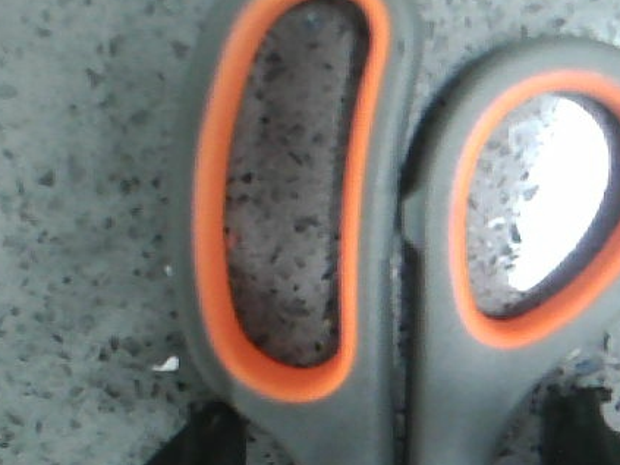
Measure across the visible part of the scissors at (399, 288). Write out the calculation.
Real size ≈ 6.8 cm
Opposite edges: (176, 158), (544, 373)
Size in the image = √((544 - 176)² + (373 - 158)²) = 426 px
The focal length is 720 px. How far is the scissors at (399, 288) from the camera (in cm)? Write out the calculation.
Distance = focal length · real size / size in the image = 720 · 6.8 / 426 = 11.5 cm
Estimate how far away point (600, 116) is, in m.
0.117
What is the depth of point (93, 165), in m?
0.117
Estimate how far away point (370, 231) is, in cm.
11.2
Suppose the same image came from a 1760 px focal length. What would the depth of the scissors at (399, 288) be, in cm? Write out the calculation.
Distance = focal length · real size / size in the image = 1760 · 6.8 / 426 = 28.1 cm
